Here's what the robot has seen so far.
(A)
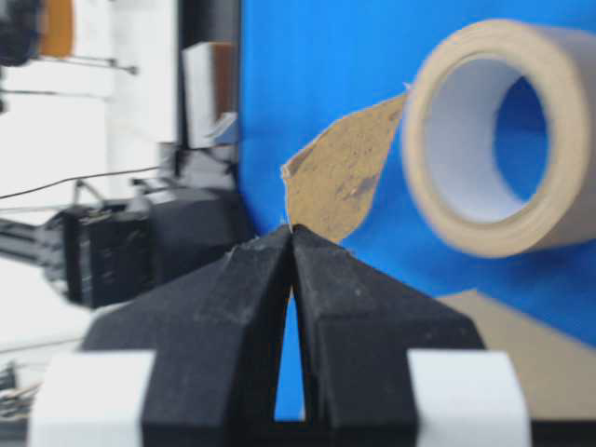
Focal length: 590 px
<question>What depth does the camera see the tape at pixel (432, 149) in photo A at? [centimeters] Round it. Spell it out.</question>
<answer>twenty-seven centimetres</answer>
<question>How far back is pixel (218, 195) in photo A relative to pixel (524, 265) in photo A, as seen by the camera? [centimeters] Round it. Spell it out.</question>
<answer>twenty-six centimetres</answer>
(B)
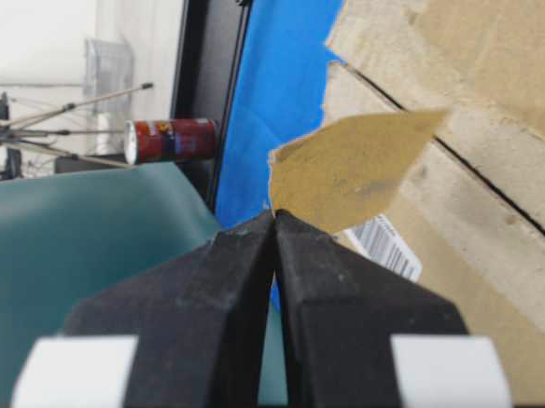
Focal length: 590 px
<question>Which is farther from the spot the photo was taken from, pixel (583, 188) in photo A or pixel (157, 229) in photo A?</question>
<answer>pixel (157, 229) in photo A</answer>
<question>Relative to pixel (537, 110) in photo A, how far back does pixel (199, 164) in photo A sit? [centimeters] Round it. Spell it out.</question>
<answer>thirty-two centimetres</answer>
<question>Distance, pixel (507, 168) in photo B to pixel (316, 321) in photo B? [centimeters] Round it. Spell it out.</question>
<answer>eight centimetres</answer>
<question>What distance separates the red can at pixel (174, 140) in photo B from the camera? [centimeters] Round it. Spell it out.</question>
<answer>forty-three centimetres</answer>
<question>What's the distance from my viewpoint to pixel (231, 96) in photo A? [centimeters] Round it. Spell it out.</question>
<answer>fifty-five centimetres</answer>
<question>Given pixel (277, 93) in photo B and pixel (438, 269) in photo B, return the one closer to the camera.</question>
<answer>pixel (438, 269) in photo B</answer>
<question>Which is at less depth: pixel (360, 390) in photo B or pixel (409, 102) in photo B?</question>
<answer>pixel (360, 390) in photo B</answer>
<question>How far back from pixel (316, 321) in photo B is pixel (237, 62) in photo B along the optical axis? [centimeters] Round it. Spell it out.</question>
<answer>thirty-one centimetres</answer>
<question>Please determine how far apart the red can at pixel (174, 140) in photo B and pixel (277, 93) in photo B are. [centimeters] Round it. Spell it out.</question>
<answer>twelve centimetres</answer>
